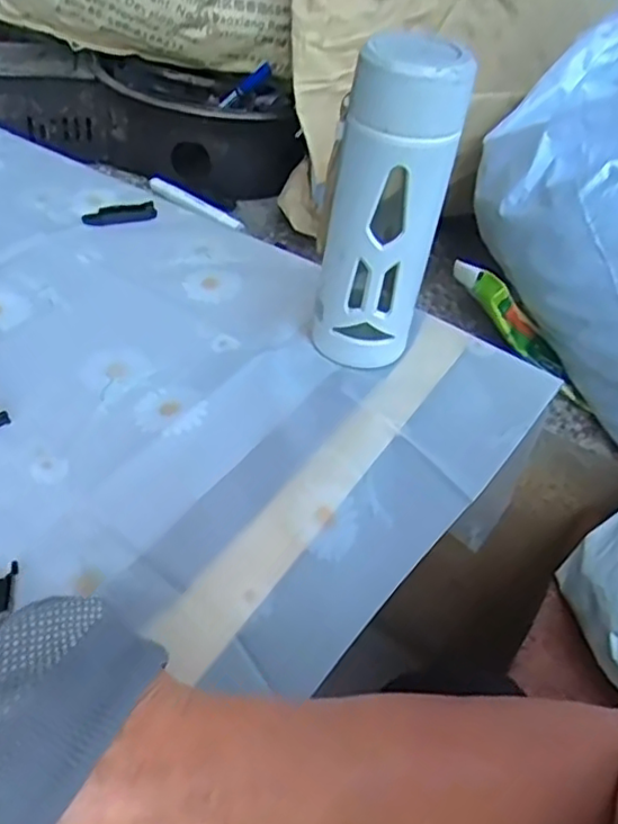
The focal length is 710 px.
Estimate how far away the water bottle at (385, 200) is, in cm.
47.1
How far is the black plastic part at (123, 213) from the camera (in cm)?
64.2
